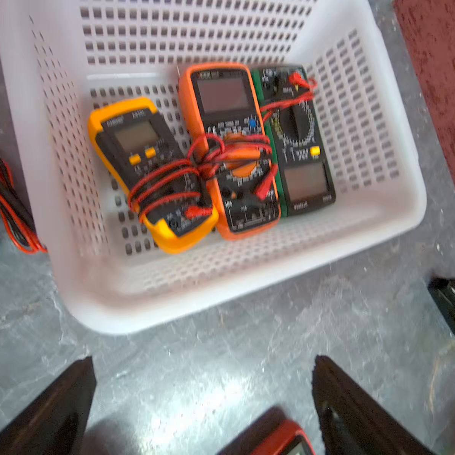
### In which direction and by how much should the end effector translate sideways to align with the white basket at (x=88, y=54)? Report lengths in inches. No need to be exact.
4 in to the left

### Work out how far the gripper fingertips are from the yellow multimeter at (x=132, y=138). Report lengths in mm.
approx. 200 mm

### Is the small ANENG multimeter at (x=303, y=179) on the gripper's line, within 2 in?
no

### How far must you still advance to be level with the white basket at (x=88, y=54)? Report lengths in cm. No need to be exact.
approx. 22 cm

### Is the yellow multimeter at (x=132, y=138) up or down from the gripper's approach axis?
up

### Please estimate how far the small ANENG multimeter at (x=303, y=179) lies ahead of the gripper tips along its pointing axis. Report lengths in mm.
approx. 236 mm

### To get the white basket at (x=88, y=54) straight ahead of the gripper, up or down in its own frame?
up

